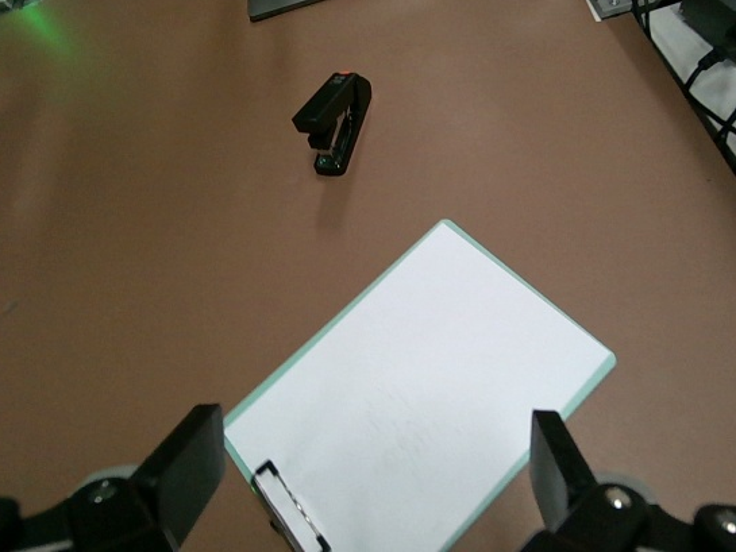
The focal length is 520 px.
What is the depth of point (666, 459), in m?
0.410
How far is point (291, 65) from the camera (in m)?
0.739
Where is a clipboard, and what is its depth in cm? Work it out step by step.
Position in the image: (376, 444)
Edges: (320, 331), (498, 493)
Apparent span = √((498 - 320)² + (493 - 331)²) = 241 px
True span ≈ 22.0 cm
Distance = focal length · true span / apparent span = 520 · 22.0 / 241 = 47.5 cm
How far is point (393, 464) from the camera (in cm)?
44.5
